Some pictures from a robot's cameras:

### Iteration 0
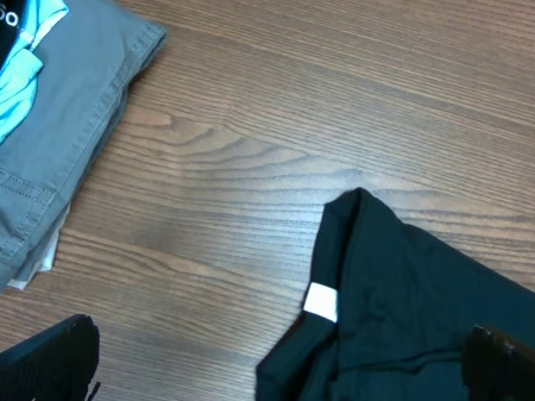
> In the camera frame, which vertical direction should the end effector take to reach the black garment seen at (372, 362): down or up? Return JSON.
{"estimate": "down"}
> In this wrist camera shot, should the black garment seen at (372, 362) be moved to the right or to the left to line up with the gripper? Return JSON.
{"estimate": "left"}

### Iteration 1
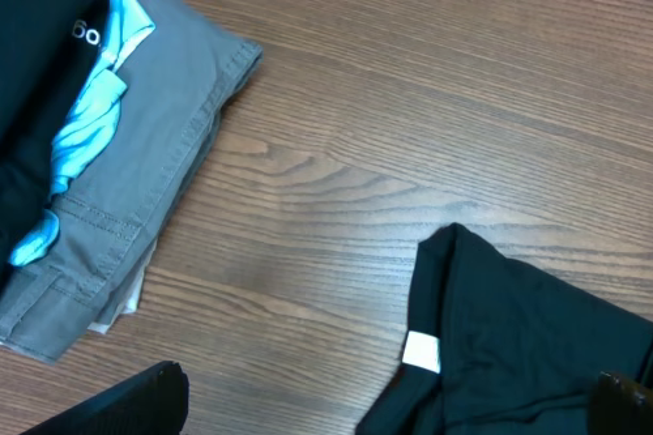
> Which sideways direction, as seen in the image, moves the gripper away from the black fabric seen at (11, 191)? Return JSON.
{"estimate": "right"}
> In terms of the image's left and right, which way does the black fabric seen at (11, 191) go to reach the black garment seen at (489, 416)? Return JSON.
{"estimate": "right"}
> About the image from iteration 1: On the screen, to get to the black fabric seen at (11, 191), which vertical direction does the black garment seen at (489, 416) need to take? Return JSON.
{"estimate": "up"}
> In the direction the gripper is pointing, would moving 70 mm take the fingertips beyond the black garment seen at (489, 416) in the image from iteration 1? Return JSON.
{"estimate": false}
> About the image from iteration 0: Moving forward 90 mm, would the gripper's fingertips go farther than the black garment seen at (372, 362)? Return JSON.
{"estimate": false}
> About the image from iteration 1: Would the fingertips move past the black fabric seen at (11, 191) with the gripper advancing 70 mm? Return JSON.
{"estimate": false}
